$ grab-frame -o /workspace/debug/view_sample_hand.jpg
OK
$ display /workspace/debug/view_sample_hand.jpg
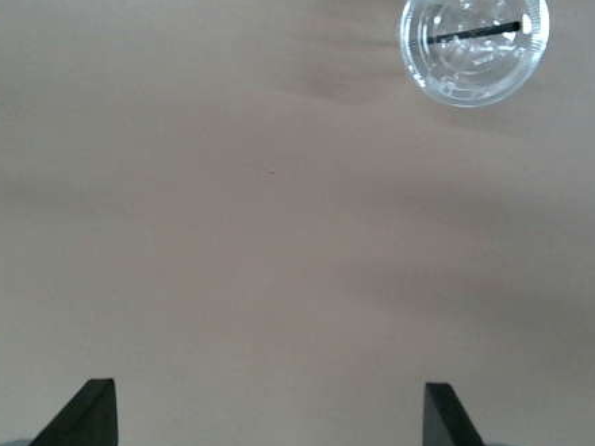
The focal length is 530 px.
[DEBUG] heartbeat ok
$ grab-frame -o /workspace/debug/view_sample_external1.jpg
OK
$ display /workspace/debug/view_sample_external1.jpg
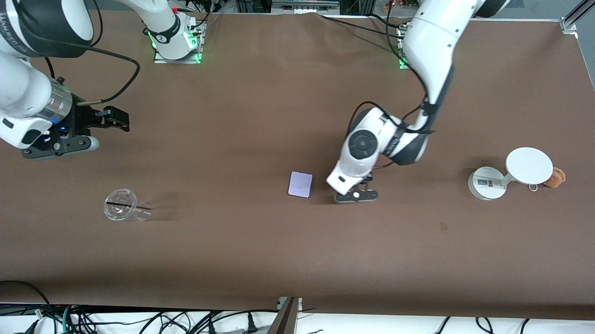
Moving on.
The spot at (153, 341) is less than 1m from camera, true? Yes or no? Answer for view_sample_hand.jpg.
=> Yes.
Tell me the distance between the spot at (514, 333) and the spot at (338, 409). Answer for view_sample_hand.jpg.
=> 0.213m.
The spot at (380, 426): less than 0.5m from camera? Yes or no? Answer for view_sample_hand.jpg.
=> No.
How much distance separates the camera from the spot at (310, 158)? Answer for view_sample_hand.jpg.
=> 0.514m.
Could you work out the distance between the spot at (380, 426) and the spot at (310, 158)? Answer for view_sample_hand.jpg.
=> 0.323m.
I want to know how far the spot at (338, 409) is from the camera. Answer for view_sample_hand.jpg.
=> 0.602m.
